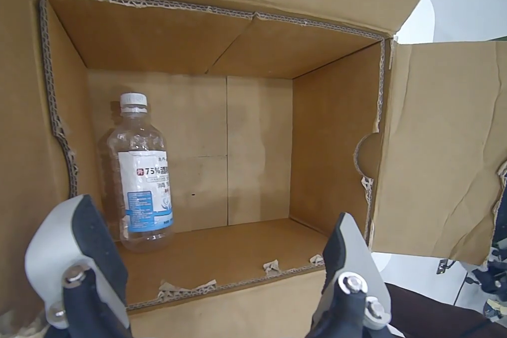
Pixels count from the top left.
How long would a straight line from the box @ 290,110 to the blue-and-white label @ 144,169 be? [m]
0.256 m
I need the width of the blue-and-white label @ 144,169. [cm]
5.2 cm
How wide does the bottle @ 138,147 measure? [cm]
6.1 cm
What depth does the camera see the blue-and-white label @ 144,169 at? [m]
0.261 m
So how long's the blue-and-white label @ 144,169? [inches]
3.5 in
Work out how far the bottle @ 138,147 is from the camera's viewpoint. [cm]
25.7 cm
